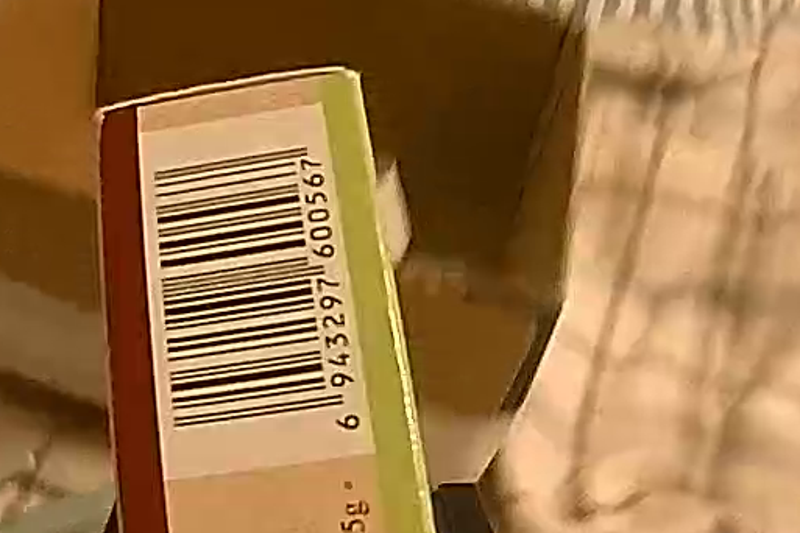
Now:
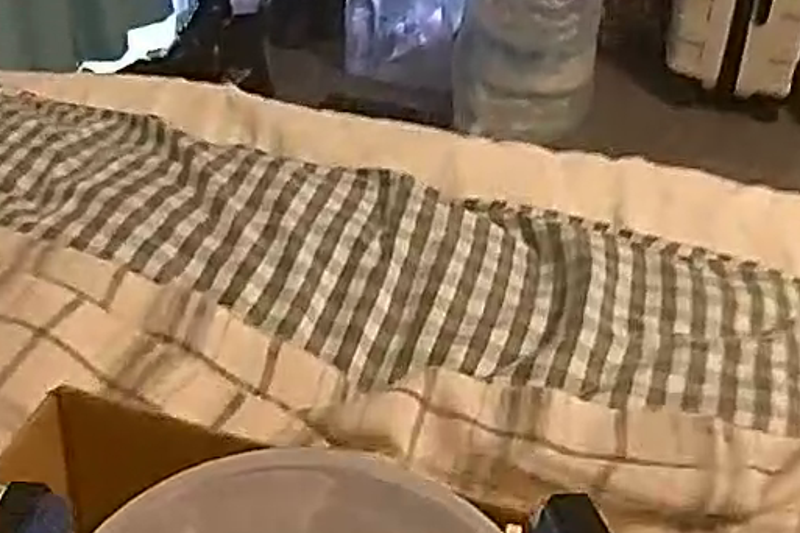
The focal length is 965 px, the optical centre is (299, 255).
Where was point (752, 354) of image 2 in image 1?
[691, 2]
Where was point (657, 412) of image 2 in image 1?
[611, 22]
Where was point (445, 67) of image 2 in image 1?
out of view
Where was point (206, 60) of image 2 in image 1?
out of view
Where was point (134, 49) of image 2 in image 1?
out of view
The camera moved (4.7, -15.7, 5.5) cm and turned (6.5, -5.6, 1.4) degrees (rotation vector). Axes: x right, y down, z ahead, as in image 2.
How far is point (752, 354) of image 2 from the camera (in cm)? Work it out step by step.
In image 1: (691, 2)
Lens distortion: too large to triangulate
Depth by eye ≈ 47.5 cm
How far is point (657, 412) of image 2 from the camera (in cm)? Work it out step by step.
In image 1: (611, 22)
Lens distortion: too large to triangulate
Depth by eye ≈ 44.8 cm
